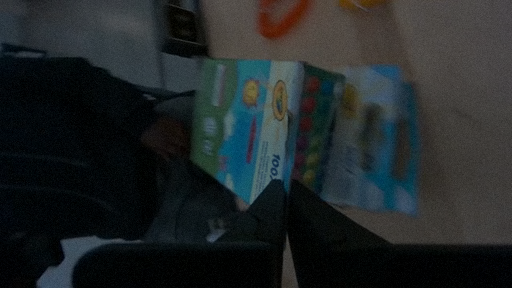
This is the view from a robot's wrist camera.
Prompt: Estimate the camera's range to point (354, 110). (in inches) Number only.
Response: 5

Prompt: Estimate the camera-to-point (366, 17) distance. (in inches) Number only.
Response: 7

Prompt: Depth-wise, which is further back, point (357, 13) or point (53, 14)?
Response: point (53, 14)

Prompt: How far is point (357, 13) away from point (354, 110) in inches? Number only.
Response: 3

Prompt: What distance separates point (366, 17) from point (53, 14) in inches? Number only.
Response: 145

